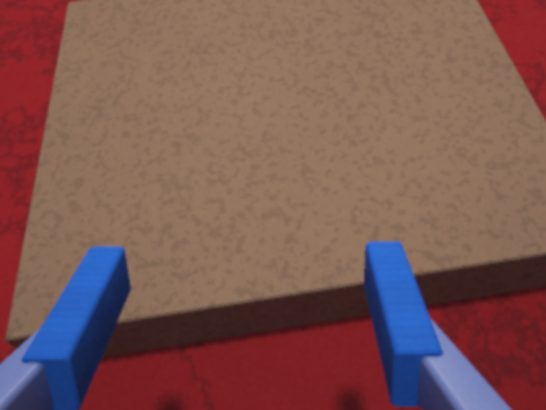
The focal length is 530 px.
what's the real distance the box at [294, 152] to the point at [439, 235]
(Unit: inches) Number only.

3

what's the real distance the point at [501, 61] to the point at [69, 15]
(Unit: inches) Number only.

10

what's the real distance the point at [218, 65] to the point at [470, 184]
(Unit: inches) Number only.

6

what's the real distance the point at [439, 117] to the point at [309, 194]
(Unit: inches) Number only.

3

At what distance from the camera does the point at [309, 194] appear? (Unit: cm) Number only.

23

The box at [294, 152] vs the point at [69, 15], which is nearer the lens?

box at [294, 152]

